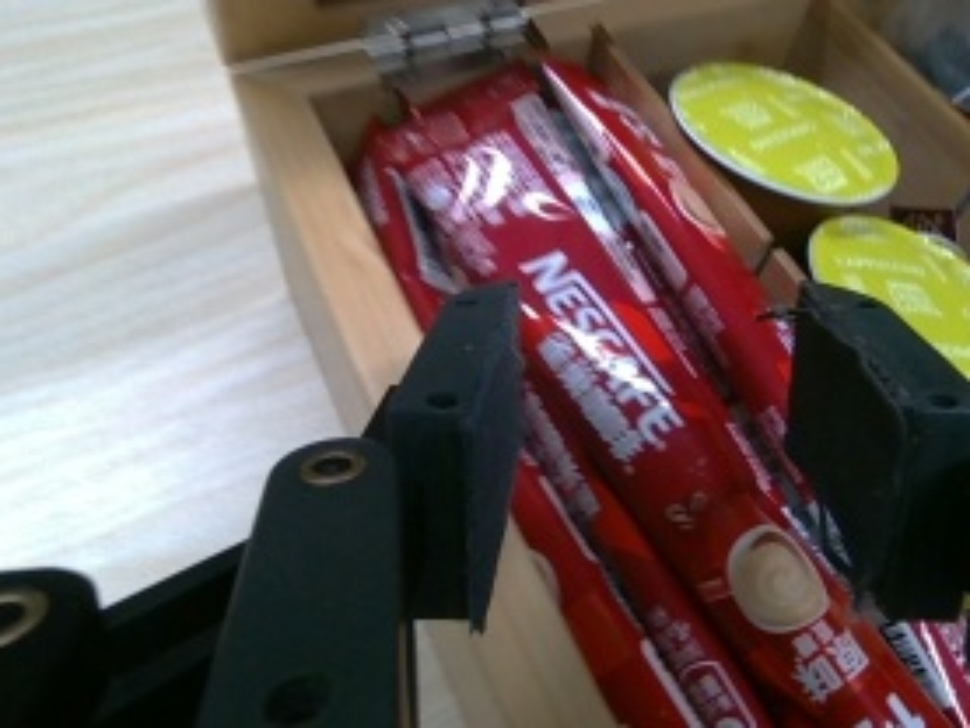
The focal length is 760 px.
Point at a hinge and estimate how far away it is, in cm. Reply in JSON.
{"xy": [474, 29], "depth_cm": 16.4}
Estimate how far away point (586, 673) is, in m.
0.098
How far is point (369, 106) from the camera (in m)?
0.156
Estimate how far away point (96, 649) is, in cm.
5.6
